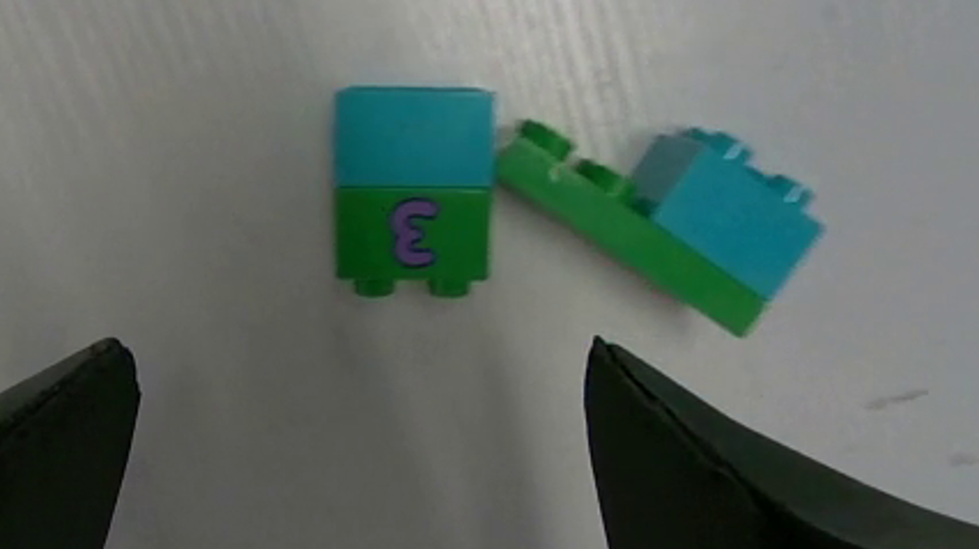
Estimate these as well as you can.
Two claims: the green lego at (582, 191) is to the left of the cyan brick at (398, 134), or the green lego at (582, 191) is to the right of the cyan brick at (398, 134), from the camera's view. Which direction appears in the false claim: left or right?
left
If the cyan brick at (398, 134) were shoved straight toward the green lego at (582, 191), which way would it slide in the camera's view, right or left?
right
